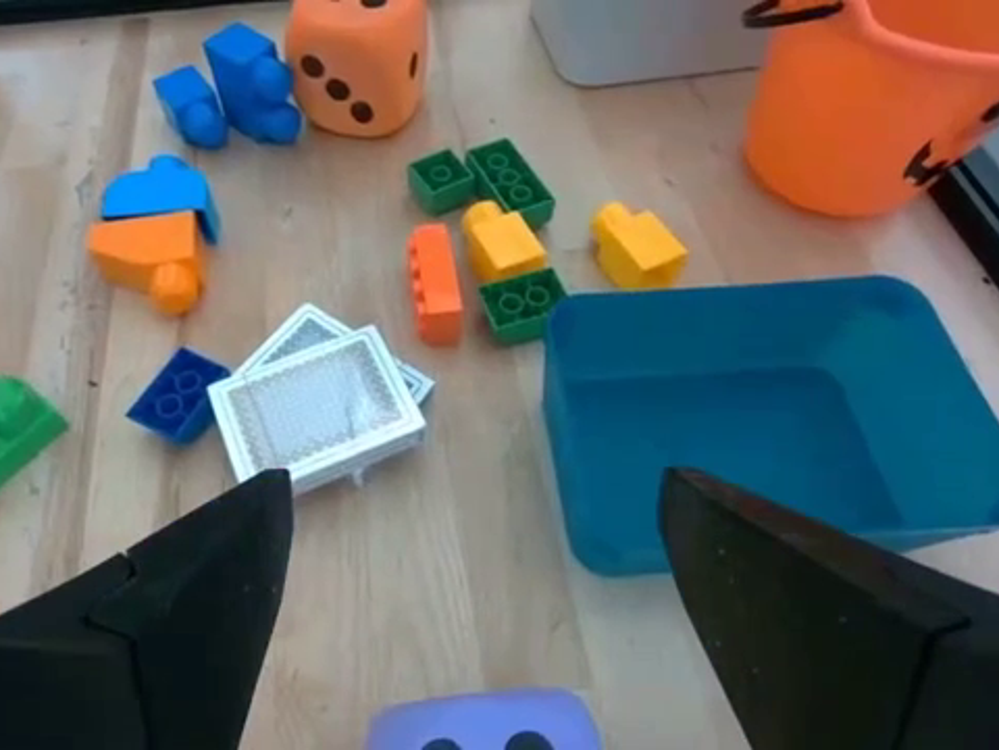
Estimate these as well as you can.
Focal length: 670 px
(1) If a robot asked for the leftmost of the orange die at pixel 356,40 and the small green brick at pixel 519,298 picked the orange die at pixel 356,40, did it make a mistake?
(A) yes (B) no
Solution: (B)
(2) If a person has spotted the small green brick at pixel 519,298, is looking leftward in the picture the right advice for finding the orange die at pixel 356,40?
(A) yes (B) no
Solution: (A)
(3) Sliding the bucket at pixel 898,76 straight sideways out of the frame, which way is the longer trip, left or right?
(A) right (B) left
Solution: (B)
